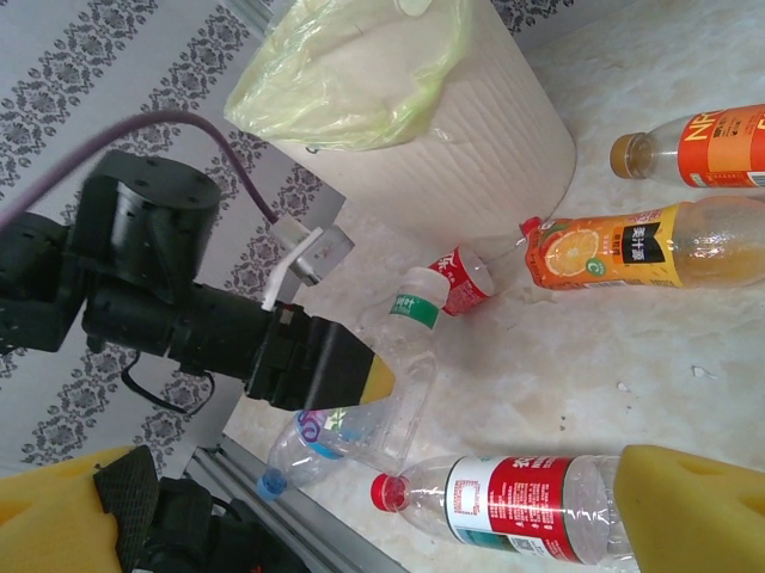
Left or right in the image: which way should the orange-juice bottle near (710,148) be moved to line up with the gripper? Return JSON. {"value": "left"}
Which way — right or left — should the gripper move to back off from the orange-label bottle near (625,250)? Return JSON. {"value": "left"}
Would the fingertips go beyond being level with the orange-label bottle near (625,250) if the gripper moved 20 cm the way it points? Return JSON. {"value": false}
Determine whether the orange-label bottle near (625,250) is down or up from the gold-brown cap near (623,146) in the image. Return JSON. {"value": "down"}
